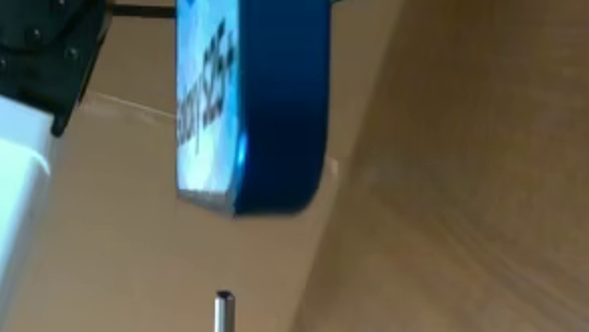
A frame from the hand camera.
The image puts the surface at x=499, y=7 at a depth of 62.4 centimeters.
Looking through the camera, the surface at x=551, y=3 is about 54.8 centimeters away.
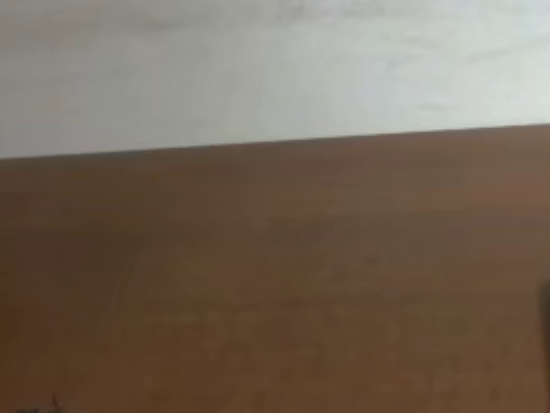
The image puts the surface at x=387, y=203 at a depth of 50.8 centimeters.
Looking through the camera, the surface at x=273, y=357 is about 37.8 centimeters away.
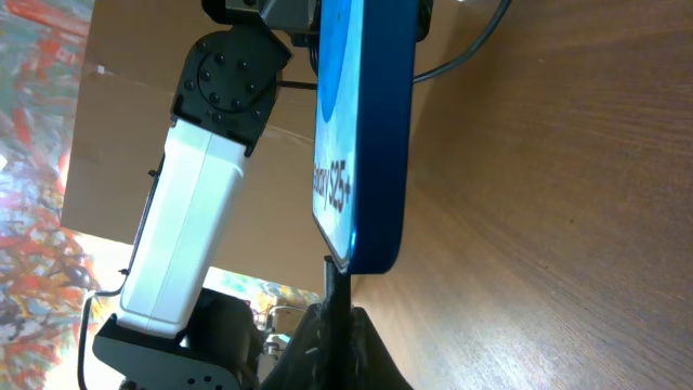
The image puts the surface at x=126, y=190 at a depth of 81.0 centimeters.
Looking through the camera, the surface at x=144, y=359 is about 28.4 centimeters away.
